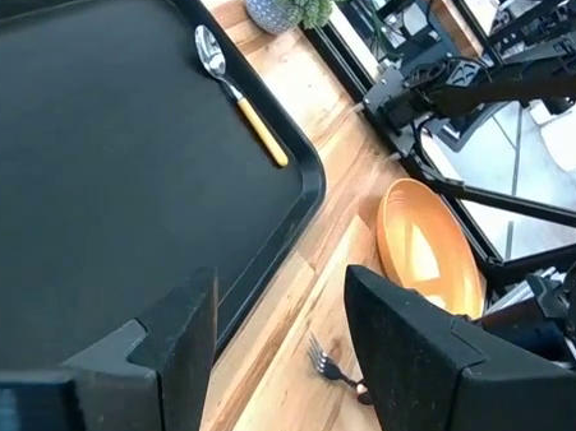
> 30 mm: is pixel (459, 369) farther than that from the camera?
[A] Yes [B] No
A
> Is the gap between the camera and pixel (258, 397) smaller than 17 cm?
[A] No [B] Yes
A
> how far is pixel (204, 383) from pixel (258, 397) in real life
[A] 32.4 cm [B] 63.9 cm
A
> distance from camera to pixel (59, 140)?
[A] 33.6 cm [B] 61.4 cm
A
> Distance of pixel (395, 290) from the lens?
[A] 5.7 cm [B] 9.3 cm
B
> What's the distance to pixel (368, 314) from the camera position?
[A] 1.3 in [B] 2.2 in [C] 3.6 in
C
